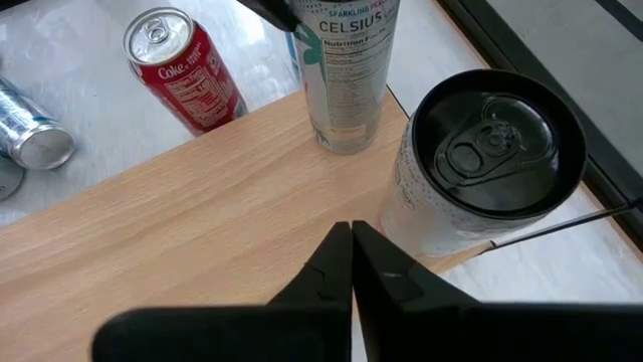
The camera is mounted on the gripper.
How do the white can at (482,160) and pixel (615,114) compare, which is closer to the camera?
A: the white can at (482,160)
B: pixel (615,114)
Answer: A
camera to pixel (65,163) distance pls
A: 34.8 cm
B: 69.6 cm
C: 8.7 cm
D: 17.4 cm
Answer: A
Determine whether pixel (459,37) is positioned at a distance of less than 20 cm from the camera.
A: No
B: Yes
Answer: A
